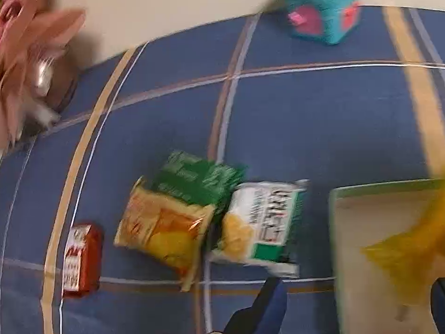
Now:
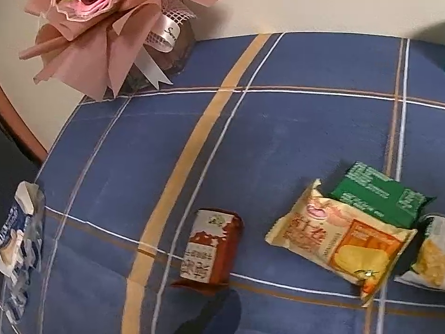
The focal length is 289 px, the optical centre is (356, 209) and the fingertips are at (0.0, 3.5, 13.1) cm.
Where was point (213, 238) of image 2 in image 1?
[78, 250]
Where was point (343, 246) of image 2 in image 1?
[154, 235]
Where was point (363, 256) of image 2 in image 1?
[167, 241]
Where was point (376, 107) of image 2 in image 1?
[207, 91]
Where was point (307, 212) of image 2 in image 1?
[129, 210]
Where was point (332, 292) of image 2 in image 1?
[165, 281]
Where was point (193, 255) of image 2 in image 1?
[68, 268]
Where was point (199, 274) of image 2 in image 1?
[73, 284]
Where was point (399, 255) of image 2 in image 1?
[203, 234]
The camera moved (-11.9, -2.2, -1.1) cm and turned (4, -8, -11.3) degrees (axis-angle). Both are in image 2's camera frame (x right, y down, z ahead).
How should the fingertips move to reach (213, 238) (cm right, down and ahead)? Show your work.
Match in image 1: (78, 250)
Lens distortion: too large to triangulate
Depth ≈ 21.6 cm
Right of the camera ≈ -11.7 cm
Down from the camera ≈ 2.4 cm
Offset = (right, down, depth) - fingertips = (-11.7, 2.4, 21.6) - (0.0, 3.5, 13.1) = (-11.7, -1.1, 8.5) cm
Between the fingers? no
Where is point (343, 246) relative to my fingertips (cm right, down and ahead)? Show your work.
Match in image 1: (154, 235)
Lens distortion: too large to triangulate
Depth ≈ 20.9 cm
Right of the camera = (x - centre x) · depth / focal length = (343 - 356) · 20.9 / 289 = -0.9 cm
Down from the camera = (y - centre y) · depth / focal length = (246 - 209) · 20.9 / 289 = 2.7 cm
Offset = (right, down, depth) - fingertips = (-0.9, 2.7, 20.9) - (0.0, 3.5, 13.1) = (-0.9, -0.8, 7.8) cm
Between the fingers? no
